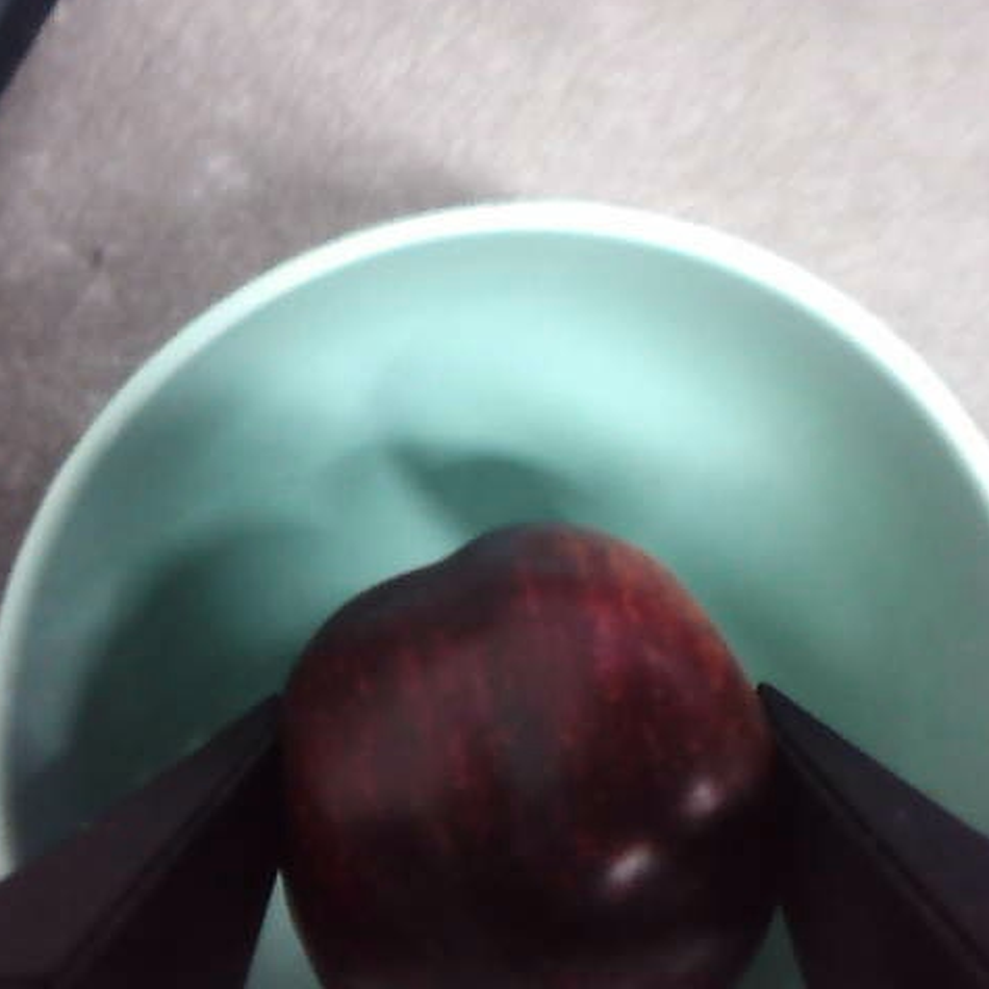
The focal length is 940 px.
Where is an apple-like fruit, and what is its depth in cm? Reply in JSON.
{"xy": [525, 733], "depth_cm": 9.5}
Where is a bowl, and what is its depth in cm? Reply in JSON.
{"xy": [442, 375], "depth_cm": 14.2}
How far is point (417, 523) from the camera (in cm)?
15.9
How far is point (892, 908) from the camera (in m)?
0.082
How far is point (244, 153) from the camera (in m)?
0.165
